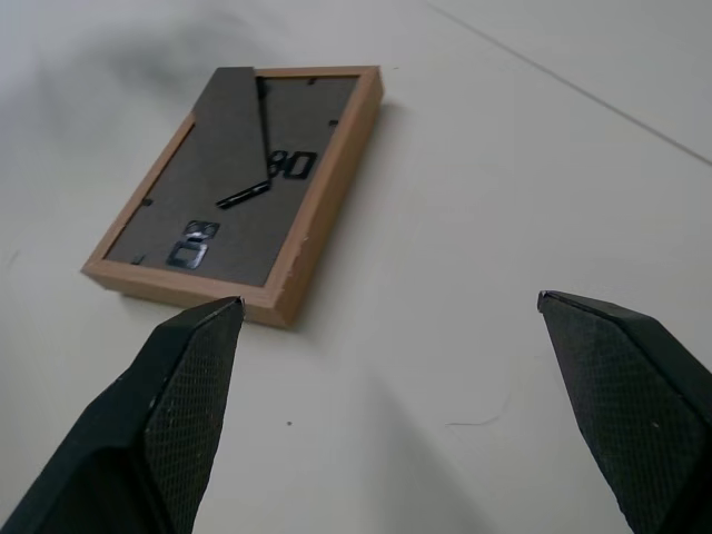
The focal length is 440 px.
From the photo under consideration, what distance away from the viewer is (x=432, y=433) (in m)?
0.163

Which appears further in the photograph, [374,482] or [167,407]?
[374,482]

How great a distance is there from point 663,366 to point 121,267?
0.225 metres

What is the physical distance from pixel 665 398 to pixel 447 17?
1.014 feet

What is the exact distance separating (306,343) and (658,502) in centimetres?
15.2

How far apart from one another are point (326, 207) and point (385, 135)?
2.73 inches

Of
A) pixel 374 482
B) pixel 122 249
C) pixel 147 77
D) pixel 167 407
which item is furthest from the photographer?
pixel 147 77

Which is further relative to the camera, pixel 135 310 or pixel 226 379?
pixel 135 310

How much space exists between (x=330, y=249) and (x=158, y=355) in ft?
0.518

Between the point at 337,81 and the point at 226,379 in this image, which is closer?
the point at 226,379

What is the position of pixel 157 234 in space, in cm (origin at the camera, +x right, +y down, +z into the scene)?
(-10.0, -1.7, 22.7)

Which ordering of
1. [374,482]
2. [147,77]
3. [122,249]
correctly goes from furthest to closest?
1. [147,77]
2. [122,249]
3. [374,482]

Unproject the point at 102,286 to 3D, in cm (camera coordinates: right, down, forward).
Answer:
(-13.3, 1.1, 23.4)

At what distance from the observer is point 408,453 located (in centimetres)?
16.2

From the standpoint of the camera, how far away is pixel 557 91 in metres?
0.248

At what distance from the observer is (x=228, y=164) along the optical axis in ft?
0.783

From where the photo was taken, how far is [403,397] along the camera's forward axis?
0.570ft

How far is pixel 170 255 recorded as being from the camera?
0.217m

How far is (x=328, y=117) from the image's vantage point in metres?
0.238

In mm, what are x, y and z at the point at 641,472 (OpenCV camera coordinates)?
(45, 32, 67)

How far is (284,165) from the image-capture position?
8.98 inches

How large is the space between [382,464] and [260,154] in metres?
0.164

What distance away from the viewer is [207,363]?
0.078 metres
